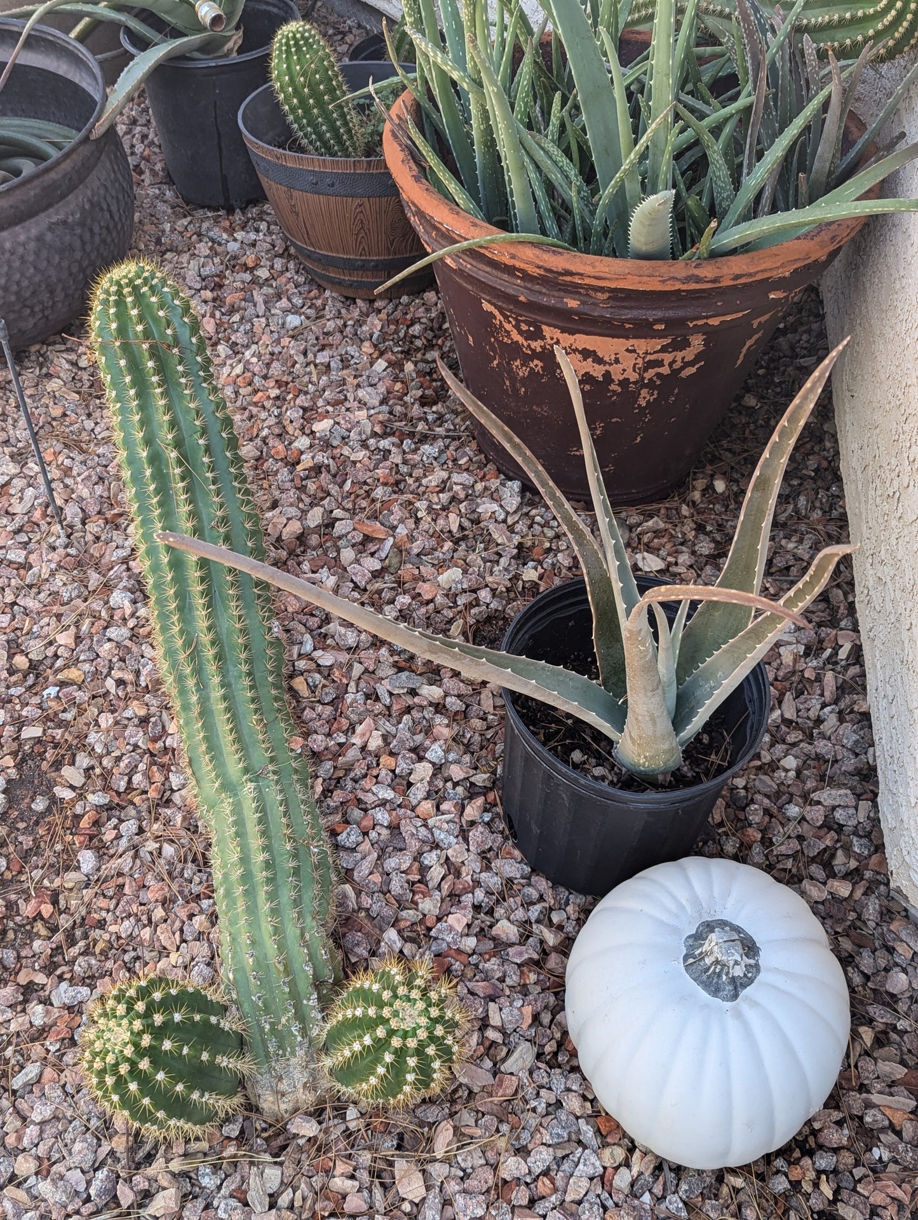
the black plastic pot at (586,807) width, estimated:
9.2 inches
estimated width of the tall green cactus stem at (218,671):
3.8 inches
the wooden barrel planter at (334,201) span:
11.9 inches
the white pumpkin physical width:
9.1 inches
